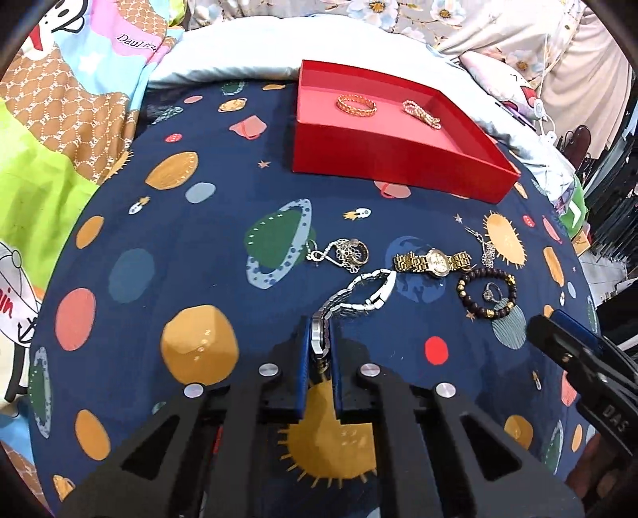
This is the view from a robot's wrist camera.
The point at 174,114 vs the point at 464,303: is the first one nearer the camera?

No

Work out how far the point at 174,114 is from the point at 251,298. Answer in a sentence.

The distance is about 0.290m.

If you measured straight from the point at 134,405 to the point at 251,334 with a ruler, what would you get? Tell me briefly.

Around 0.088m, point to point.

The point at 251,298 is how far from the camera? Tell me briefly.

0.139m or so.

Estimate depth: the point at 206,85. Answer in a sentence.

That's 0.301m.

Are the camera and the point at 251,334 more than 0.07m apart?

Yes

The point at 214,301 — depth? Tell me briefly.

0.134m from the camera.

